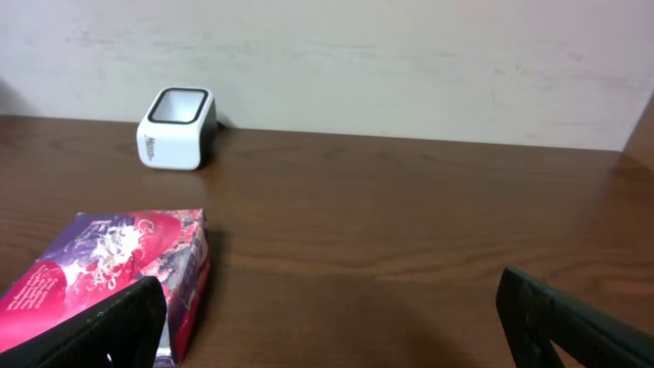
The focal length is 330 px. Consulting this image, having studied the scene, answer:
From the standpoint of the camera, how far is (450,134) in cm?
60.0

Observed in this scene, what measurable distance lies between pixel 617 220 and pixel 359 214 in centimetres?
32.8

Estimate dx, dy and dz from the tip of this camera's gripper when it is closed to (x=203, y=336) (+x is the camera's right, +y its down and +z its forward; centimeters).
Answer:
(-9.4, 8.6, 16.3)

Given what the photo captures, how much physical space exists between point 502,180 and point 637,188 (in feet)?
0.66

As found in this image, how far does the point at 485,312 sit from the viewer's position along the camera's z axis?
11.32 inches

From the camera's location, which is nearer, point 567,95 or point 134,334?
point 134,334

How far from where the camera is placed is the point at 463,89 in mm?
559

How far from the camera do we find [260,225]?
377 mm

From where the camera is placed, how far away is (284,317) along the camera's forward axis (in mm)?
276

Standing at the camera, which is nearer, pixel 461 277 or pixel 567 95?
pixel 461 277

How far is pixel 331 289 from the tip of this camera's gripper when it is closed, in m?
0.22

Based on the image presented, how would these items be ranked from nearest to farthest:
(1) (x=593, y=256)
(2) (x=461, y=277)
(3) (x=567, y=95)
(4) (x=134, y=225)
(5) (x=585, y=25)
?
(4) (x=134, y=225)
(2) (x=461, y=277)
(1) (x=593, y=256)
(5) (x=585, y=25)
(3) (x=567, y=95)

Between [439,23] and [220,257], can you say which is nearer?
[220,257]

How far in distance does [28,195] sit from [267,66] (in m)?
0.37

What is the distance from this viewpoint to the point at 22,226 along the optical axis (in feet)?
1.17

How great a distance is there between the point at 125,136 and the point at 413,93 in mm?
495

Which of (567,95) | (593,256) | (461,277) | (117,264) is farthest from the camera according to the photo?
(567,95)

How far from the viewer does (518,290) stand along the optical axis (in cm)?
8.4

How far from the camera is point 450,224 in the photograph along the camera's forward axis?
0.39 meters

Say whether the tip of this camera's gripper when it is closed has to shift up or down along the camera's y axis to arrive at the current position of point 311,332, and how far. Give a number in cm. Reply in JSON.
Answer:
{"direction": "down", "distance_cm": 8.5}

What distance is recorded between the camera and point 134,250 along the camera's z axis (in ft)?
0.82

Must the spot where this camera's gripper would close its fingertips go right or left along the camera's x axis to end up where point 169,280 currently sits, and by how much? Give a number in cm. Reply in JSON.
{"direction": "left", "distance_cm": 10.8}

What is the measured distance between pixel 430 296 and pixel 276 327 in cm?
14.0

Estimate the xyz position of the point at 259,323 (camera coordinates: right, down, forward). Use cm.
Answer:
(-5.3, 11.5, 26.9)

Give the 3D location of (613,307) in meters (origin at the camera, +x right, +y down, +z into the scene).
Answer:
(0.263, 0.113, 0.299)

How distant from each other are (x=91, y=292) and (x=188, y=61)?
1.444 ft

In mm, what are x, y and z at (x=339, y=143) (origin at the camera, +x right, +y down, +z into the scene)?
(27, -67, 570)
